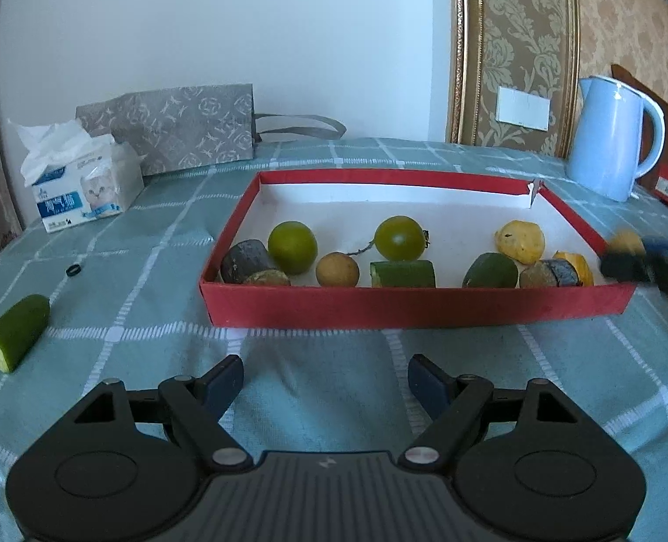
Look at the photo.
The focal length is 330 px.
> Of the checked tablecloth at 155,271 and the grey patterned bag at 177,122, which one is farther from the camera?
the grey patterned bag
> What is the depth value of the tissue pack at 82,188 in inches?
11.5 inches
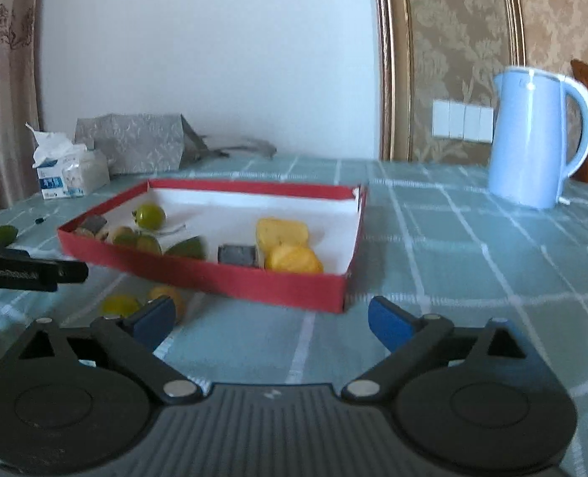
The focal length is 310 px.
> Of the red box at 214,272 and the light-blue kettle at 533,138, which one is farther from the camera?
the light-blue kettle
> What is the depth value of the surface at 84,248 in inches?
10.8 inches
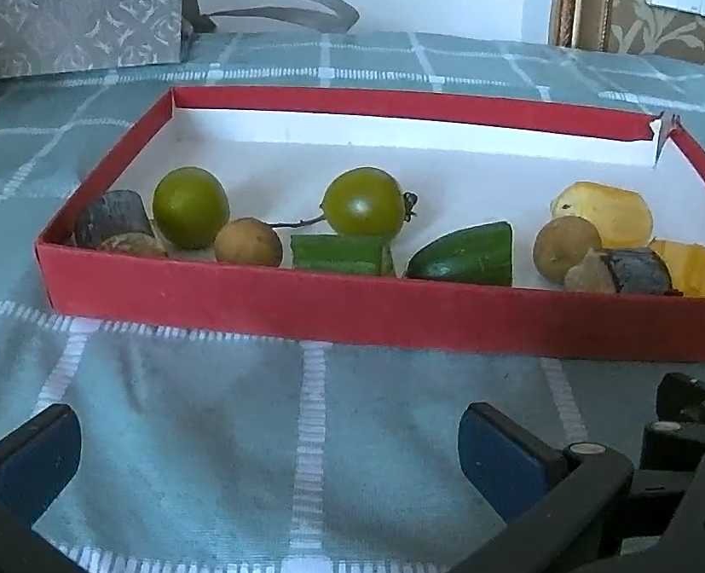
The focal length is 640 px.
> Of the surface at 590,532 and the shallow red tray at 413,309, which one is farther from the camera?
the shallow red tray at 413,309
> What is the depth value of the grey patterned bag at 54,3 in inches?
18.3 inches
